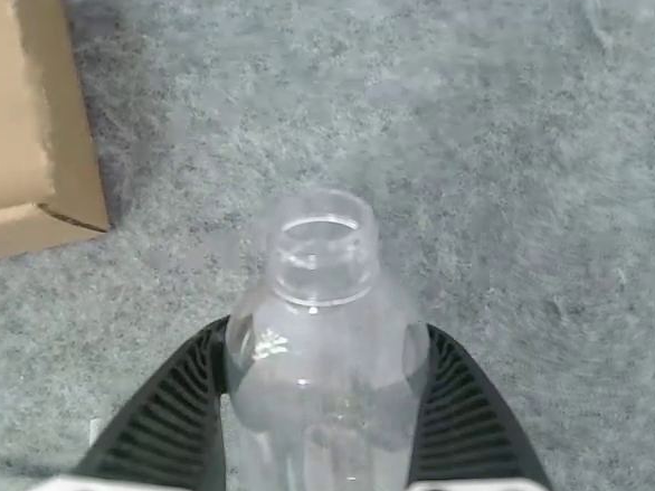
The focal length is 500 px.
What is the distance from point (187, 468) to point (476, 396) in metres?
0.056

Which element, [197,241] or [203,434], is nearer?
[203,434]

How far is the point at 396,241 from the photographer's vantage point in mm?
208

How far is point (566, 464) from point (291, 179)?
0.160 meters

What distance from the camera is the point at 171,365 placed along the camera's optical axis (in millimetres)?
109

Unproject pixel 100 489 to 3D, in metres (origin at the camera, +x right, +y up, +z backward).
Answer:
(-0.034, -0.036, -0.076)

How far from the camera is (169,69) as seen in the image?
0.215 meters

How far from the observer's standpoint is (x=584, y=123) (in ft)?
0.699

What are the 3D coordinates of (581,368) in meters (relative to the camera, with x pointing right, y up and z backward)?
(0.104, -0.050, -0.203)

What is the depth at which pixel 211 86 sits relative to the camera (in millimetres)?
214

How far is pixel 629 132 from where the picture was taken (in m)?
0.213

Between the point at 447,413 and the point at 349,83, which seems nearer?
the point at 447,413

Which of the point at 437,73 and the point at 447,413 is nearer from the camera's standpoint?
the point at 447,413

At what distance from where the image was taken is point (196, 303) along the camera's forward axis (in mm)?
205

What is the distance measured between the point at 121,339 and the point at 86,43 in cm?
12.4

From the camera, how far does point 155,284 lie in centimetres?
20.6

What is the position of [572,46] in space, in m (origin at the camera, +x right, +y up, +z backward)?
(0.106, 0.086, -0.216)

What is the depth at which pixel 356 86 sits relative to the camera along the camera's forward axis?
0.214m

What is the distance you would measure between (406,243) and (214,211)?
0.264 feet

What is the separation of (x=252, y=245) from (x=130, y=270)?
0.050 m

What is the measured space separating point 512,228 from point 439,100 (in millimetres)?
62
